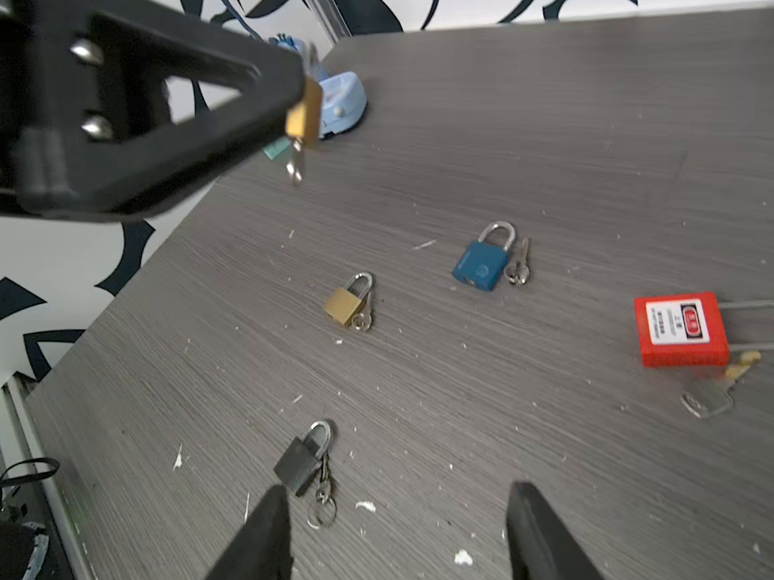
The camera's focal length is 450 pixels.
[request] If this shot were displayed mirrored, like a selfie preview, is the key at x=708, y=398 on the left or right of the blue padlock at x=482, y=263?
[1] right
[2] left
[reply] [2] left
[request] Reading the objects left to right like words in a sentence, does the blue padlock at x=482, y=263 come before or after the key at x=708, y=398?
[1] before
[2] after
[reply] [1] before
[request] Using top-left origin pixel coordinates, which of the brass padlock at x=347, y=302 or the key at x=708, y=398 has the minimum vertical coordinate?
[1] the key
[2] the brass padlock
[reply] [2] the brass padlock
[request] Using a heat-style depth colormap where near is light and far is dark, would the brass padlock at x=347, y=302 or the key at x=708, y=398 be the lighter patch? Choose the brass padlock at x=347, y=302 or the key at x=708, y=398.
[1] the brass padlock
[2] the key
[reply] [2] the key
